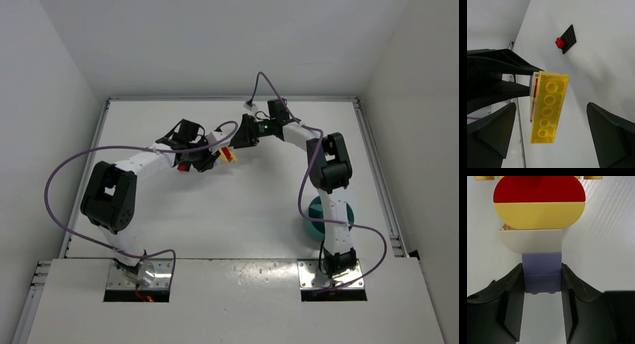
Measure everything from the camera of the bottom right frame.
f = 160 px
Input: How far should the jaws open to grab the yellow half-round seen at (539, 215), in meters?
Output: 0.019 m
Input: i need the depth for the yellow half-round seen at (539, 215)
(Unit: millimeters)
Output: 110 mm
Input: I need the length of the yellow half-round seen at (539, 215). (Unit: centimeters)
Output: 5.8 cm
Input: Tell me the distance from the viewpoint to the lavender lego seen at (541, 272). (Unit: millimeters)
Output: 131 mm
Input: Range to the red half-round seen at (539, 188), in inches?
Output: 4.0 in
